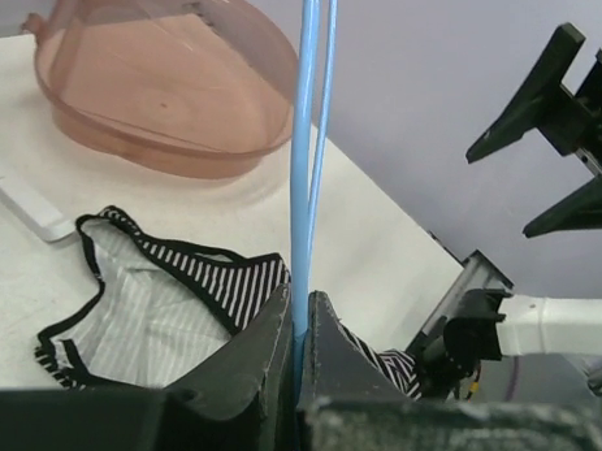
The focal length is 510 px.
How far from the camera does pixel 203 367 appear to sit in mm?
88

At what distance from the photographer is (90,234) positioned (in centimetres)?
56.5

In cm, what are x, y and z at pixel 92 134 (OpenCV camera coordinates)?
(-23.1, -10.1, 57.8)

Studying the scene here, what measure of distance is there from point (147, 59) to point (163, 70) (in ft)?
0.099

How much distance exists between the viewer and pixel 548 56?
385 mm

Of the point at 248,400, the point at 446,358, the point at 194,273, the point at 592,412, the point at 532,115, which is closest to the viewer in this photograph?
the point at 248,400

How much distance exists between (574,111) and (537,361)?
1.804 feet

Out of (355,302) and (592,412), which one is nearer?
(355,302)

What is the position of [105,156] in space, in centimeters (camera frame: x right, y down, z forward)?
(-25.3, -8.9, 67.6)

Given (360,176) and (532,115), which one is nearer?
(532,115)

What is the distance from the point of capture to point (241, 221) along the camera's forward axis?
28.03 inches

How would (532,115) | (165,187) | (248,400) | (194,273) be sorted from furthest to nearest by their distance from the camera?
(165,187)
(194,273)
(532,115)
(248,400)

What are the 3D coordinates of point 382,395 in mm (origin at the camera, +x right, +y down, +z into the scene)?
(12, 24, 72)

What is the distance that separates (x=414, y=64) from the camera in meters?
0.855

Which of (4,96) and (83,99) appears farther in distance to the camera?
(83,99)

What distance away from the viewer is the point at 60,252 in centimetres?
56.3

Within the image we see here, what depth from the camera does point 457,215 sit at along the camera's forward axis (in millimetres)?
918

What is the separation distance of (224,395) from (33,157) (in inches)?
25.17

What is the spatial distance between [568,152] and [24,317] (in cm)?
52.3

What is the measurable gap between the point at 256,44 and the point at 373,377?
0.843 meters

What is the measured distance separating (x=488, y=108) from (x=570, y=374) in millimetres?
466

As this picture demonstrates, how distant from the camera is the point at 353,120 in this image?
3.159 feet

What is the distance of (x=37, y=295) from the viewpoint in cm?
52.1
